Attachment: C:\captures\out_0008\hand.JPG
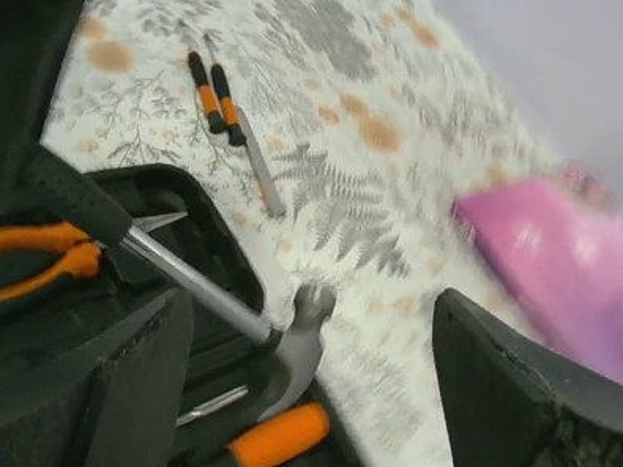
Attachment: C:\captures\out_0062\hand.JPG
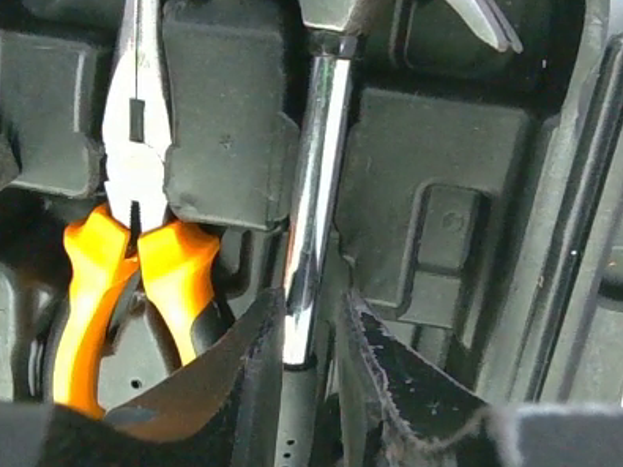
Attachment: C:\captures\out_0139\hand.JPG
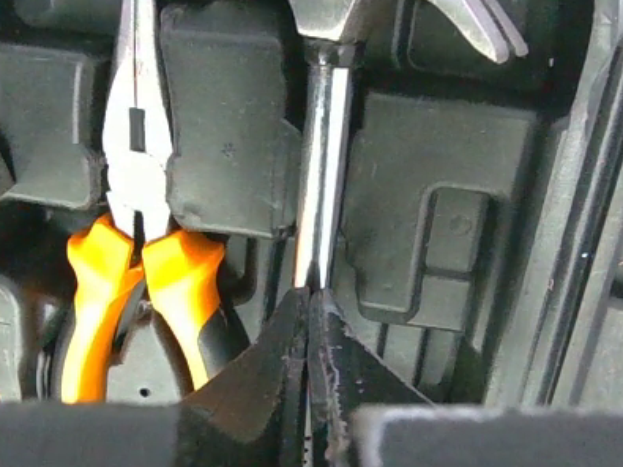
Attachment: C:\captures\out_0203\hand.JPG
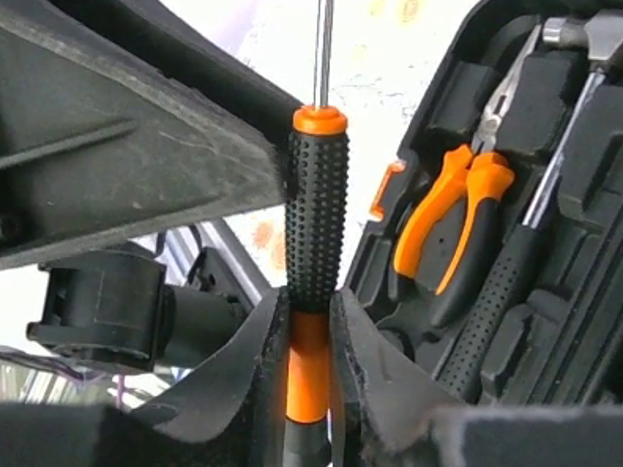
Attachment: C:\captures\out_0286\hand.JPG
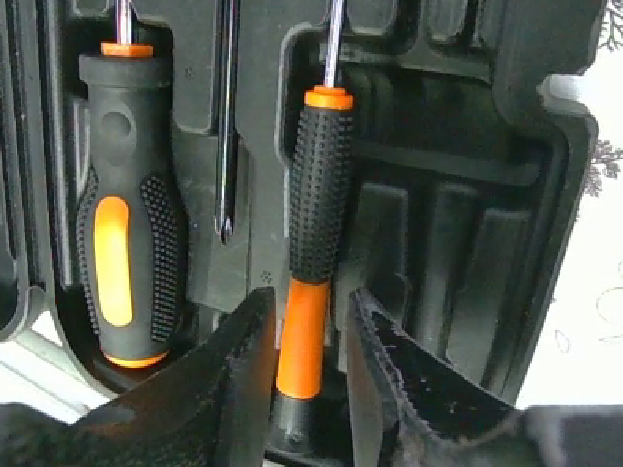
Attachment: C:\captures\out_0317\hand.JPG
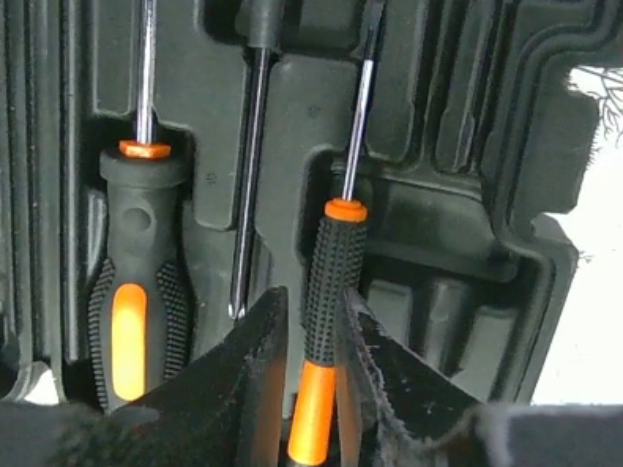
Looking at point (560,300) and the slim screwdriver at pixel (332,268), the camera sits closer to point (560,300).
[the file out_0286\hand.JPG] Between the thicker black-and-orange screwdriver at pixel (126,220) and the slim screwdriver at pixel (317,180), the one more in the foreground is the slim screwdriver.
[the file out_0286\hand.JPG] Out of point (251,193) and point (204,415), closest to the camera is point (204,415).
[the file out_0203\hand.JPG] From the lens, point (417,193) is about 13.5 inches away.
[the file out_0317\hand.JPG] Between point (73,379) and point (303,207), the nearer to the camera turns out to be point (303,207).
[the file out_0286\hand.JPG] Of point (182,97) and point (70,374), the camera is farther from point (70,374).
